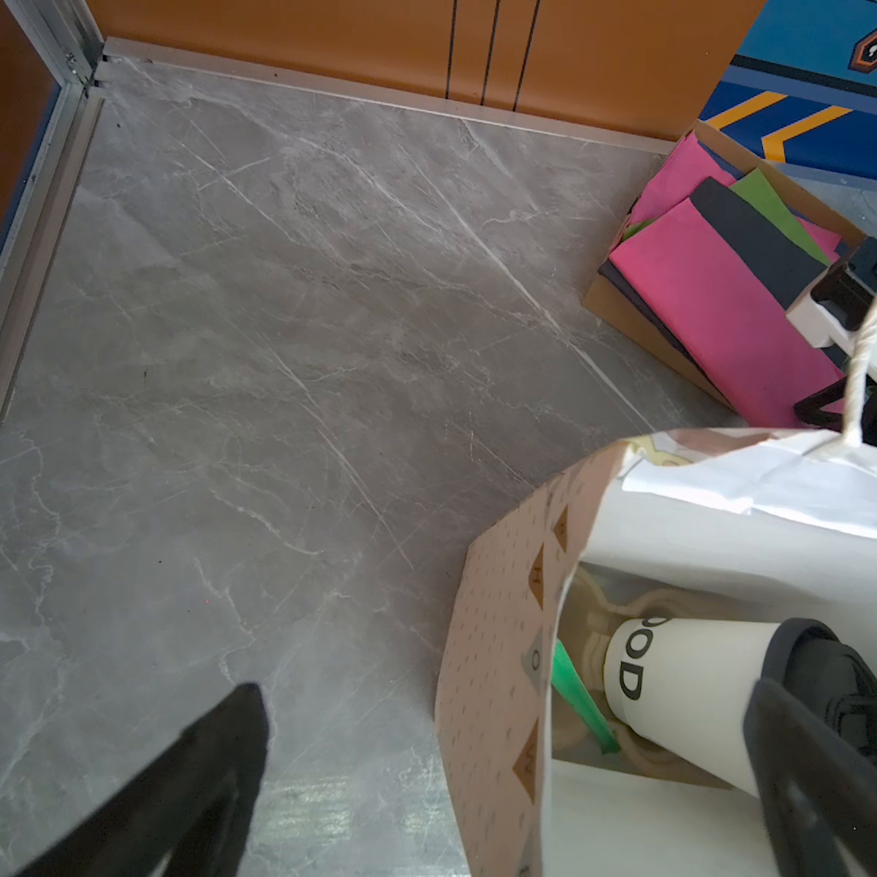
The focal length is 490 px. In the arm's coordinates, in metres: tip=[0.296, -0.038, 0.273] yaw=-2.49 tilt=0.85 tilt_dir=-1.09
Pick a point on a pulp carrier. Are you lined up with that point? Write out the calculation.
Pulp carrier: pixel (587, 607)
Spot straight below the gripper: (426, 656)
Gap right in the picture ≈ 0.105 m
Gap up in the picture ≈ 0.029 m
Picture right, in the arm's axes = (cos(yaw), sin(yaw)) = (cos(-2.49), sin(-2.49)) = (-0.795, -0.606)
Picture up, in the arm's axes = (-sin(yaw), cos(yaw)) = (0.606, -0.795)
Move = gap right · picture right + gap up · picture up = 0.105 · (-0.795, -0.606) + 0.029 · (0.606, -0.795) = (-0.066, -0.087) m
New position = tip + move = (0.296, -0.038) + (-0.066, -0.087) = (0.230, -0.125) m
Distance to move = √((-0.066)² + (-0.087)²) = 0.109 m
Lined up (within 0.02 m)? 0.109 ≥ 0.02, so no
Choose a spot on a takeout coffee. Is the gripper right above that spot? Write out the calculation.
Takeout coffee: pixel (691, 676)
Spot straight below the gripper: (426, 656)
Gap right in the picture ≈ 0.131 m
Gap up in the picture ≈ -0.007 m
Picture right, in the arm's axes = (cos(yaw), sin(yaw)) = (cos(-2.49), sin(-2.49)) = (-0.795, -0.606)
Picture up, in the arm's axes = (-sin(yaw), cos(yaw)) = (0.606, -0.795)
Move = gap right · picture right + gap up · picture up = 0.131 · (-0.795, -0.606) + (-0.007) · (0.606, -0.795) = (-0.108, -0.074) m
New position = tip + move = (0.296, -0.038) + (-0.108, -0.074) = (0.188, -0.112) m
Distance to move = √((-0.108)² + (-0.074)²) = 0.131 m
Lined up (within 0.02 m)? 0.131 ≥ 0.02, so no
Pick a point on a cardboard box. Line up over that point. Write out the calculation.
Cardboard box: pixel (622, 314)
Spot straight below the gripper: (426, 656)
Gap right in the picture ≈ 0.154 m
Gap up in the picture ≈ 0.256 m
Picture right, in the arm's axes = (cos(yaw), sin(yaw)) = (cos(-2.49), sin(-2.49)) = (-0.795, -0.606)
Picture up, in the arm's axes = (-sin(yaw), cos(yaw)) = (0.606, -0.795)
Move = gap right · picture right + gap up · picture up = 0.154 · (-0.795, -0.606) + 0.256 · (0.606, -0.795) = (0.033, -0.297) m
New position = tip + move = (0.296, -0.038) + (0.033, -0.297) = (0.329, -0.335) m
Distance to move = √(0.033² + (-0.297)²) = 0.299 m
Lined up before the move (within 0.02 m)? 0.299 ≥ 0.02, so no
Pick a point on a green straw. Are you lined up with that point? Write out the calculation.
Green straw: pixel (576, 699)
Spot straight below the gripper: (426, 656)
Gap right in the picture ≈ 0.086 m
Gap up in the picture ≈ -0.021 m
Picture right, in the arm's axes = (cos(yaw), sin(yaw)) = (cos(-2.49), sin(-2.49)) = (-0.795, -0.606)
Picture up, in the arm's axes = (-sin(yaw), cos(yaw)) = (0.606, -0.795)
Move = gap right · picture right + gap up · picture up = 0.086 · (-0.795, -0.606) + (-0.021) · (0.606, -0.795) = (-0.081, -0.035) m
New position = tip + move = (0.296, -0.038) + (-0.081, -0.035) = (0.215, -0.073) m
Distance to move = √((-0.081)² + (-0.035)²) = 0.088 m
Lined up (within 0.02 m)? 0.088 ≥ 0.02, so no
